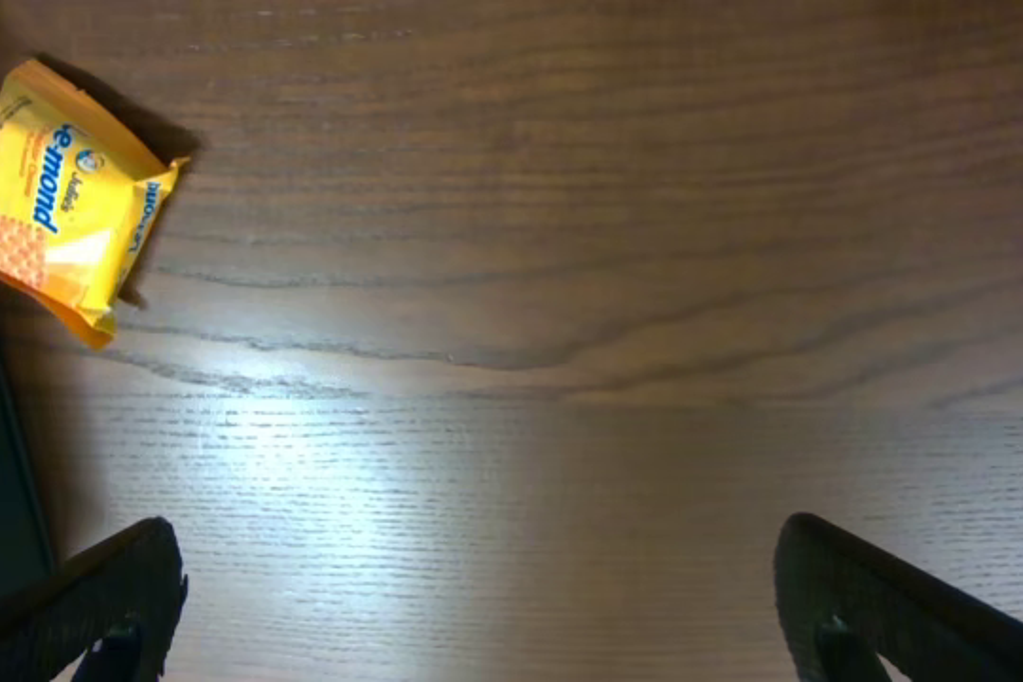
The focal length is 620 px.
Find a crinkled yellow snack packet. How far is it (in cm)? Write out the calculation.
Pixel: (76, 186)
Edges: (25, 291), (100, 106)
Size in the image = sqrt((100 - 25)^2 + (291 - 106)^2) = 200 px
Actual size: about 7.0 cm
Distance = focal length * actual size / size in the image = 620 * 7.0 / 200 = 21.7 cm
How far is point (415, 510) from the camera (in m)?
0.269
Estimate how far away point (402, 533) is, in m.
0.274
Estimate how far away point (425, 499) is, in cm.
26.7
